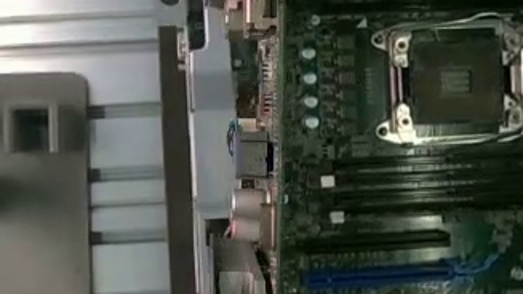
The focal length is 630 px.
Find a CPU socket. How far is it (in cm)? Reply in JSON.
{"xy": [451, 72], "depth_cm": 38.5}
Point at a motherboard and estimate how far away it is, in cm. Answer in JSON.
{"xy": [463, 104], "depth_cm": 38.6}
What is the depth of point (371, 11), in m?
0.383
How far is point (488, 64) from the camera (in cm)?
38.5
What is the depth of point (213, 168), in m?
0.231
